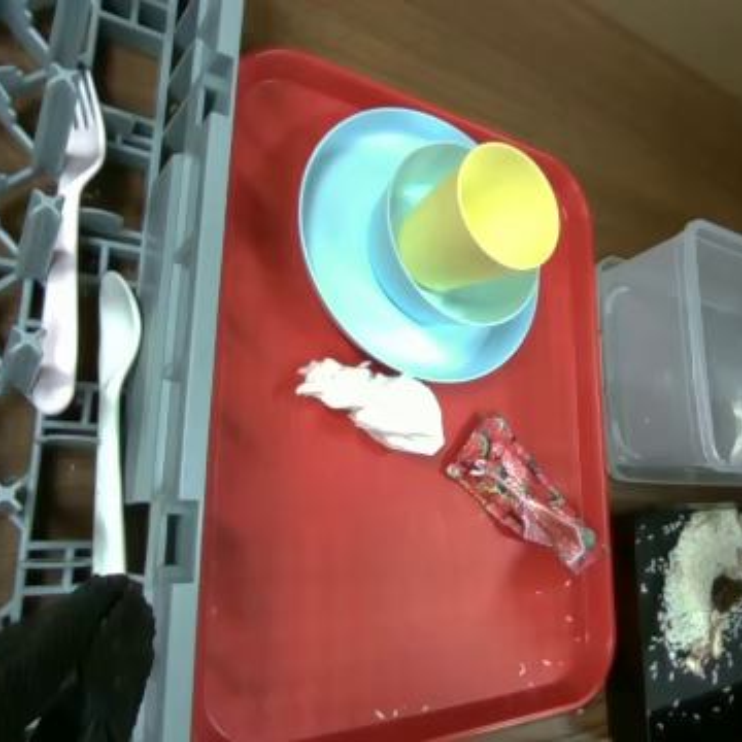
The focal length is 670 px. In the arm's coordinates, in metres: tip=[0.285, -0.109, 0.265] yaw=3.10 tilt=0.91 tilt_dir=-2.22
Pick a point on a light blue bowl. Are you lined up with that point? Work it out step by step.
Light blue bowl: pixel (481, 306)
Spot straight below the gripper: (161, 568)
Gap right in the picture ≈ 0.181 m
Gap up in the picture ≈ 0.154 m
Picture right, in the arm's axes = (cos(yaw), sin(yaw)) = (cos(3.10), sin(3.10)) = (-0.999, 0.042)
Picture up, in the arm's axes = (-sin(yaw), cos(yaw)) = (-0.042, -0.999)
Move = gap right * picture right + gap up * picture up = 0.181 * (-0.999, 0.042) + 0.154 * (-0.042, -0.999) = (-0.187, -0.146) m
New position = tip + move = (0.285, -0.109) + (-0.187, -0.146) = (0.098, -0.255) m
Length of the move = sqrt((-0.187)^2 + (-0.146)^2) = 0.237 m
Lined up (within 0.02 m)? 0.237 >= 0.02, so no
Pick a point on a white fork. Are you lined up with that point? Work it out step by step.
White fork: pixel (54, 382)
Spot straight below the gripper: (161, 568)
Gap right in the picture ≈ -0.039 m
Gap up in the picture ≈ 0.074 m
Picture right, in the arm's axes = (cos(yaw), sin(yaw)) = (cos(3.10), sin(3.10)) = (-0.999, 0.042)
Picture up, in the arm's axes = (-sin(yaw), cos(yaw)) = (-0.042, -0.999)
Move = gap right * picture right + gap up * picture up = -0.039 * (-0.999, 0.042) + 0.074 * (-0.042, -0.999) = (0.036, -0.076) m
New position = tip + move = (0.285, -0.109) + (0.036, -0.076) = (0.321, -0.185) m
Length of the move = sqrt(0.036^2 + (-0.076)^2) = 0.084 m
Lined up (within 0.02 m)? 0.084 >= 0.02, so no
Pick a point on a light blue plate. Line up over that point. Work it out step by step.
Light blue plate: pixel (450, 353)
Spot straight below the gripper: (161, 568)
Gap right in the picture ≈ 0.181 m
Gap up in the picture ≈ 0.131 m
Picture right, in the arm's axes = (cos(yaw), sin(yaw)) = (cos(3.10), sin(3.10)) = (-0.999, 0.042)
Picture up, in the arm's axes = (-sin(yaw), cos(yaw)) = (-0.042, -0.999)
Move = gap right * picture right + gap up * picture up = 0.181 * (-0.999, 0.042) + 0.131 * (-0.042, -0.999) = (-0.186, -0.123) m
New position = tip + move = (0.285, -0.109) + (-0.186, -0.123) = (0.099, -0.232) m
Length of the move = sqrt((-0.186)^2 + (-0.123)^2) = 0.223 m
Lined up before the move (within 0.02 m)? 0.223 >= 0.02, so no
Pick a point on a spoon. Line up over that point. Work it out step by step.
Spoon: pixel (120, 312)
Spot straight below the gripper: (161, 568)
Gap right in the picture ≈ -0.018 m
Gap up in the picture ≈ 0.110 m
Picture right, in the arm's axes = (cos(yaw), sin(yaw)) = (cos(3.10), sin(3.10)) = (-0.999, 0.042)
Picture up, in the arm's axes = (-sin(yaw), cos(yaw)) = (-0.042, -0.999)
Move = gap right * picture right + gap up * picture up = -0.018 * (-0.999, 0.042) + 0.110 * (-0.042, -0.999) = (0.013, -0.111) m
New position = tip + move = (0.285, -0.109) + (0.013, -0.111) = (0.298, -0.220) m
Length of the move = sqrt(0.013^2 + (-0.111)^2) = 0.112 m
Lined up before the move (within 0.02 m)? 0.112 >= 0.02, so no
